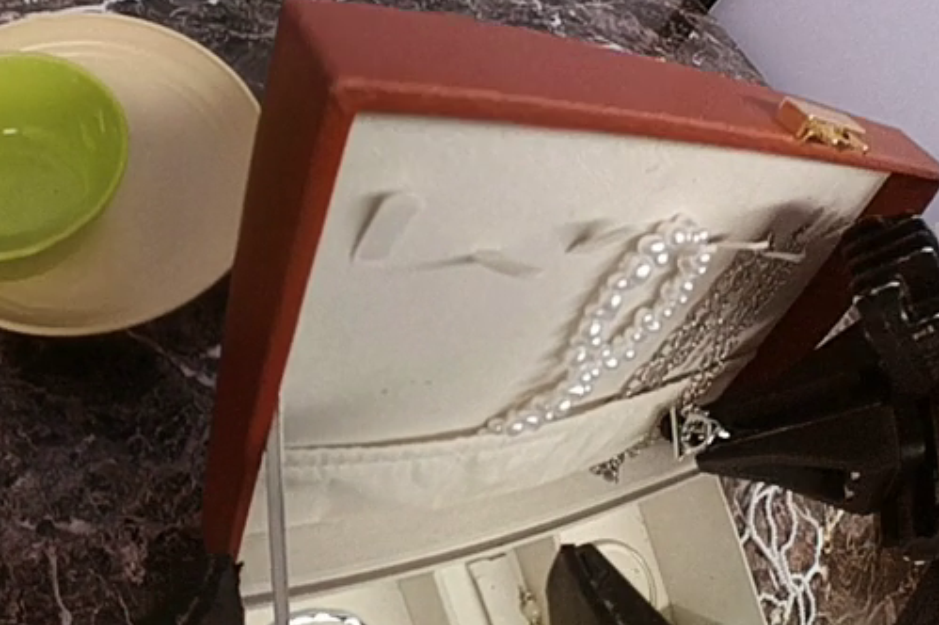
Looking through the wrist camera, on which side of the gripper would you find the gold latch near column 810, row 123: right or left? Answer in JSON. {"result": "right"}
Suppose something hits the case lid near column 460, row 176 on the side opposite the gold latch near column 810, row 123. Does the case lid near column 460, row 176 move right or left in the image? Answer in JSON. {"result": "right"}
